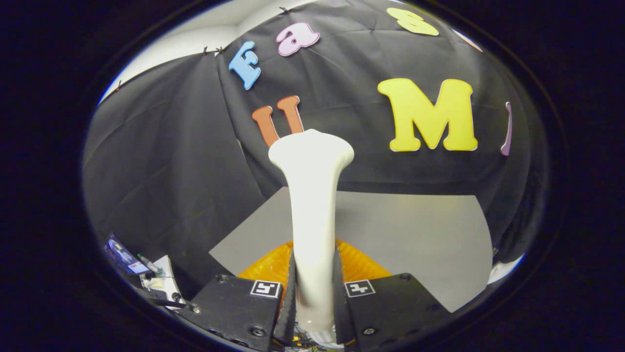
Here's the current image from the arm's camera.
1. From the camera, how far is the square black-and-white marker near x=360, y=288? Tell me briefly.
Its depth is about 5.7 cm.
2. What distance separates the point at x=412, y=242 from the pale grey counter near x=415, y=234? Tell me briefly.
Best guess: 1.7 cm.
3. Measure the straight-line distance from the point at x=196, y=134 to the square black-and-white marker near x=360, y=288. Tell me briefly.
My estimate is 84.8 cm.
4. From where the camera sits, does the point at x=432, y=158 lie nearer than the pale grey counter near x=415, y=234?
No
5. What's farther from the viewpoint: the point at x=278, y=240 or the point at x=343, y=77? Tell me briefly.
The point at x=343, y=77 is deeper.
